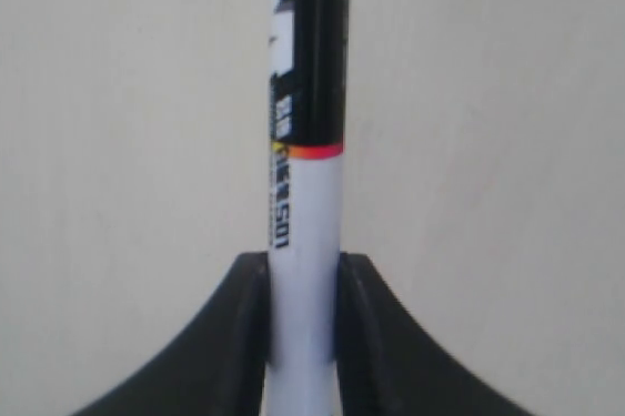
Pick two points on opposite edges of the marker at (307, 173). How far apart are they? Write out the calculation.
Physical size ~ 1.3 cm
Endpoints: (270, 173), (341, 174)
Size in pixels = sqrt((341 - 270)**2 + (174 - 173)**2) = 71 px
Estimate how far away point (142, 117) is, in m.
0.205
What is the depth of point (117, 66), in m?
0.204
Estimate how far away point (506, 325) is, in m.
0.148
